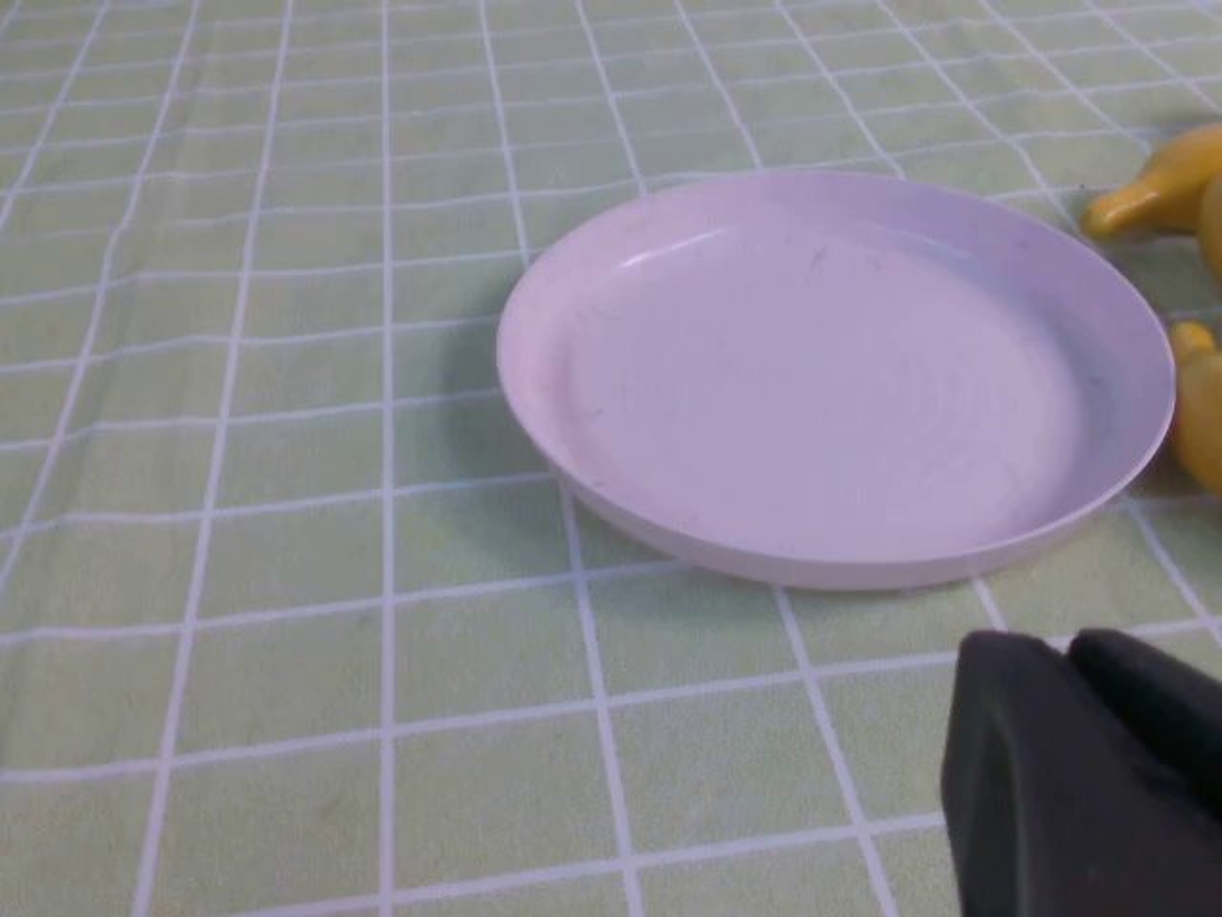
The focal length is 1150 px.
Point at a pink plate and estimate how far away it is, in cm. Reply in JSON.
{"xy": [841, 373], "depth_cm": 33.6}
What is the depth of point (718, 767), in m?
0.242
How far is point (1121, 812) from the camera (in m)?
0.074
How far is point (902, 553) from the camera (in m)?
0.284
